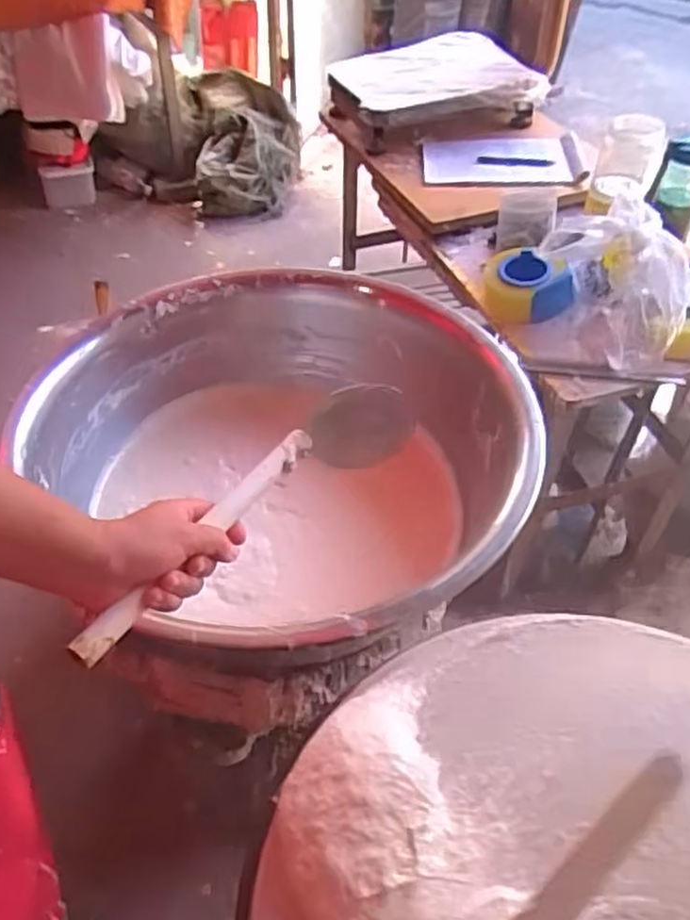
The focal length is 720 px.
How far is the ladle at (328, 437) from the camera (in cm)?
56.4
